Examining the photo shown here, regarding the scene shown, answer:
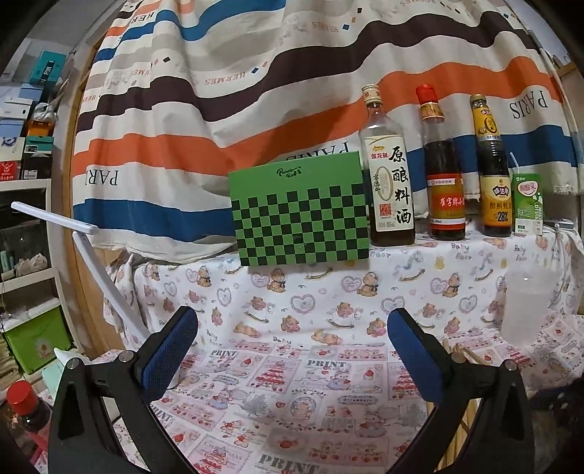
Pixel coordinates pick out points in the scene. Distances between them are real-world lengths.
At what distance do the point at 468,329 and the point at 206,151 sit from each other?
54.2 centimetres

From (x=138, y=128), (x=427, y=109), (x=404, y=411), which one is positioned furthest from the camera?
(x=138, y=128)

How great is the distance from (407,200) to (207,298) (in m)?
0.36

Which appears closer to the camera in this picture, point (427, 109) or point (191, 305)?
point (427, 109)

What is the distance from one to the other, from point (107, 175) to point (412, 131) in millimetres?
615

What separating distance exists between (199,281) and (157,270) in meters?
0.11

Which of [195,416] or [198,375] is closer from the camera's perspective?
[195,416]

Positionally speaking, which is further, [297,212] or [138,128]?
[138,128]

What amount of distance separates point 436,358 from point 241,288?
0.31 meters

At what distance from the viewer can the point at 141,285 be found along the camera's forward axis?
39.1cm

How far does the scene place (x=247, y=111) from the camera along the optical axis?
32.7cm

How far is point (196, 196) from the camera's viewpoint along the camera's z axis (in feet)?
1.18

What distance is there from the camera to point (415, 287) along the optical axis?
280mm

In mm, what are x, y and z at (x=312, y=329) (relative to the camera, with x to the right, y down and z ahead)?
(33, 132, 327)

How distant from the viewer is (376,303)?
0.30 meters

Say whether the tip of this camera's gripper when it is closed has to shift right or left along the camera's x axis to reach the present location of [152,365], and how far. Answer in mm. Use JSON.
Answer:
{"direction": "left", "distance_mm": 49}

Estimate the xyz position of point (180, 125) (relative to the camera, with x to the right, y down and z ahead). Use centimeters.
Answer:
(-19.2, -20.6, 31.7)

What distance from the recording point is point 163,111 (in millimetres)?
301

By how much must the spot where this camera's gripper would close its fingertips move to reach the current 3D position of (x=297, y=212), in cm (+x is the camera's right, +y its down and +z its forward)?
(0.8, -7.4, 14.6)

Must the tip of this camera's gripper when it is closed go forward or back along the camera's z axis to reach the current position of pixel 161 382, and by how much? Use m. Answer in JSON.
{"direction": "back", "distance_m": 0.067}

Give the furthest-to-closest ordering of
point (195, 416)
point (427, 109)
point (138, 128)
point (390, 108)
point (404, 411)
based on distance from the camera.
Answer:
point (138, 128) > point (390, 108) > point (427, 109) > point (195, 416) > point (404, 411)

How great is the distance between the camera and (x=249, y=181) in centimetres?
28.3

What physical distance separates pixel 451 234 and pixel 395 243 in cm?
9.6

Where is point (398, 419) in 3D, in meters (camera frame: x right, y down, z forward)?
(0.109, 0.179, 0.156)

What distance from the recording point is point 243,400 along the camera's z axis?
21.7cm

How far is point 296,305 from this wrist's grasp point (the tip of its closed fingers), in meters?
0.20

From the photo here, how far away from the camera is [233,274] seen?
0.34 metres
